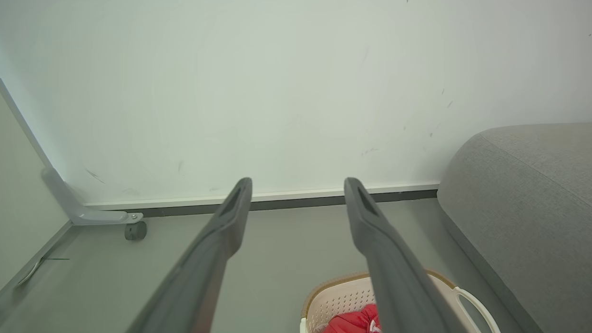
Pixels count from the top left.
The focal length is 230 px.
Prompt: Checking: how far is pixel <428, 106> from my camera right now (cm)? Leave out the unit.
Response: 65

Prompt: Ranking pixel <372, 226> and pixel <107, 121> by distance from the camera, which comes out farther?
Response: pixel <107, 121>

Prompt: What's the as-the-crow-flies distance from pixel <107, 121> to pixel <96, 198> (cm)? Leave out the unit.
Response: 29

